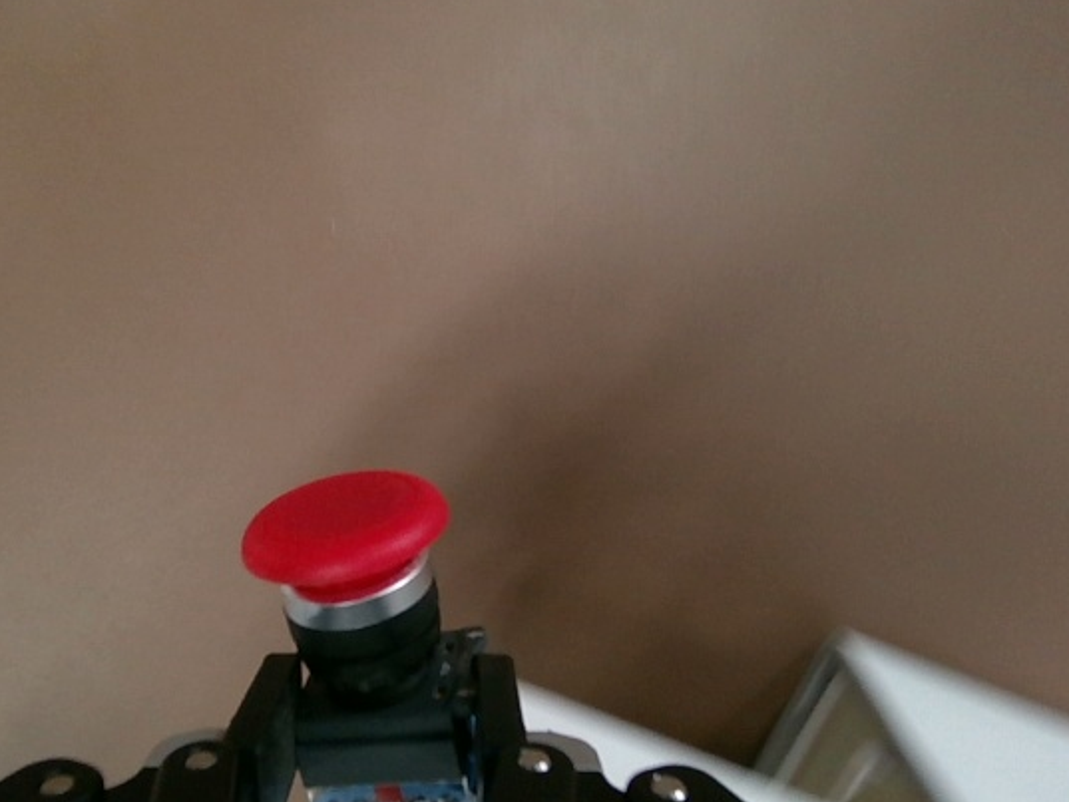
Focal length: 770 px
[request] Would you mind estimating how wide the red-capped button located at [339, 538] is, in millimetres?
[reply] 39 millimetres
